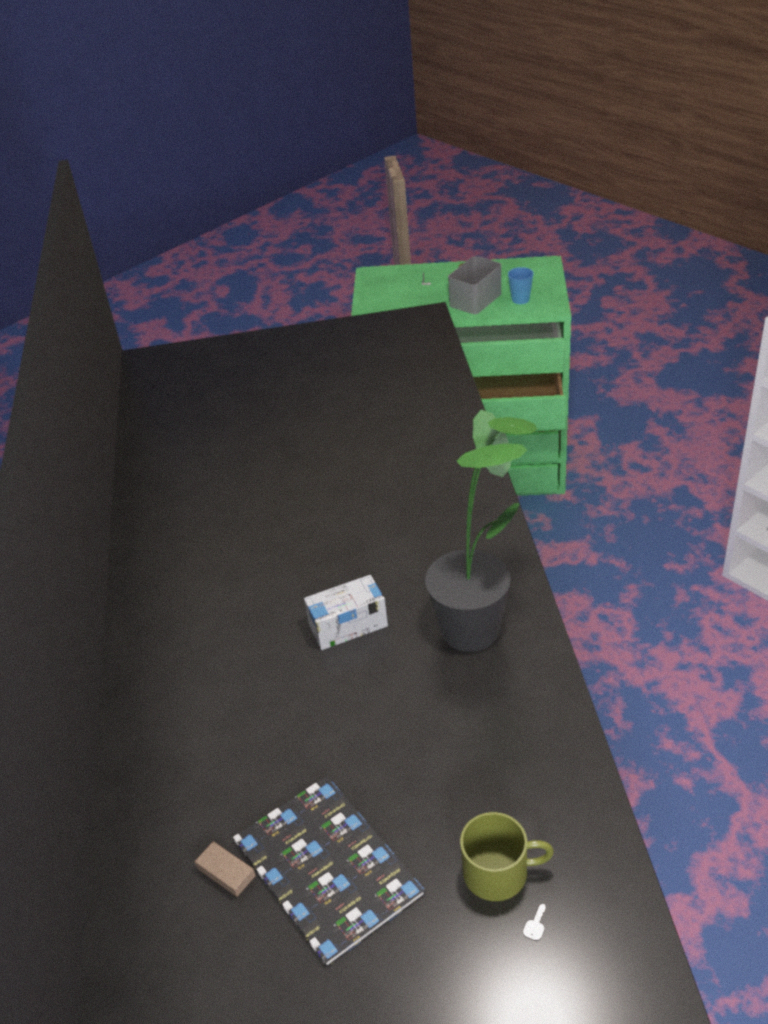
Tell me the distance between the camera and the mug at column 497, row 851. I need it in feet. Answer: In this image, the depth of the mug at column 497, row 851 is roughly 5.2 feet.
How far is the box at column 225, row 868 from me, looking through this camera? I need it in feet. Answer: The z-distance from the camera to the box at column 225, row 868 is 5.2 feet.
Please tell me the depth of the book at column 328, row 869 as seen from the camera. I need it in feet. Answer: The distance between the camera and the book at column 328, row 869 comes out to 5.2 feet.
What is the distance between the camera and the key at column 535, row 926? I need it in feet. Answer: The camera is separated from the key at column 535, row 926 by 4.9 feet.
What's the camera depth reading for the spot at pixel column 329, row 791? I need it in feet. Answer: The camera depth at the spot at pixel column 329, row 791 is 5.5 feet.
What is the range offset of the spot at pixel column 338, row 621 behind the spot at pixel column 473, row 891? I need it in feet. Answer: Behind the spot at pixel column 473, row 891, at a greater camera distance, sits the spot at pixel column 338, row 621, by 1.1 feet.
